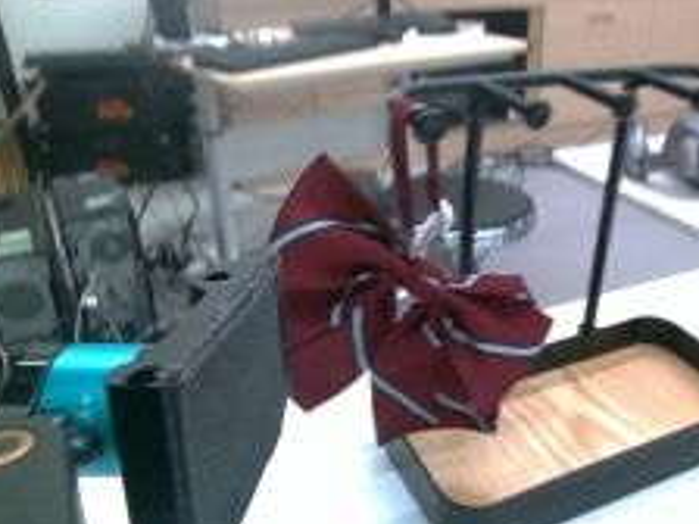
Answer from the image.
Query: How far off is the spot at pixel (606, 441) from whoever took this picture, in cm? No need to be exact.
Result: ~35 centimetres
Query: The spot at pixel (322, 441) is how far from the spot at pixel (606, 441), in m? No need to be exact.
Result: ~0.15 metres
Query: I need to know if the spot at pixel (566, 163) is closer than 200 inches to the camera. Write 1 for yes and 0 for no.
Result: 1
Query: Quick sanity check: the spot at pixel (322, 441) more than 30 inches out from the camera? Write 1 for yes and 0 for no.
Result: 0
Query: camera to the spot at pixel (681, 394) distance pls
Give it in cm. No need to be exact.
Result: ~37 centimetres
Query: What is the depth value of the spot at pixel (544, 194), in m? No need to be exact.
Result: ~2.59 metres
